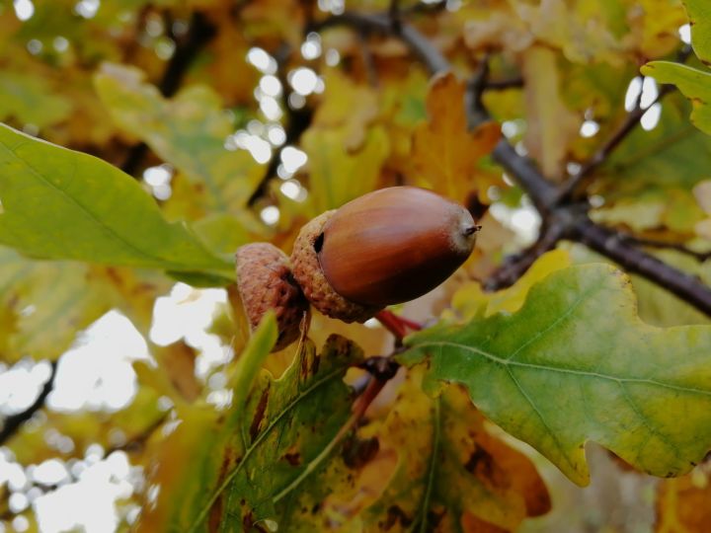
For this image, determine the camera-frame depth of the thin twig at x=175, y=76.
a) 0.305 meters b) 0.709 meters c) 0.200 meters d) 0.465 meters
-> d) 0.465 meters
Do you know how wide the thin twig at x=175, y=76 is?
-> 0.009 meters.
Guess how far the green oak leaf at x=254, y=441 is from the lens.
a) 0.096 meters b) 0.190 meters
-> b) 0.190 meters
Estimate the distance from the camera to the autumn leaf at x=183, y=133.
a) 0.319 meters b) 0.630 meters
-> a) 0.319 meters
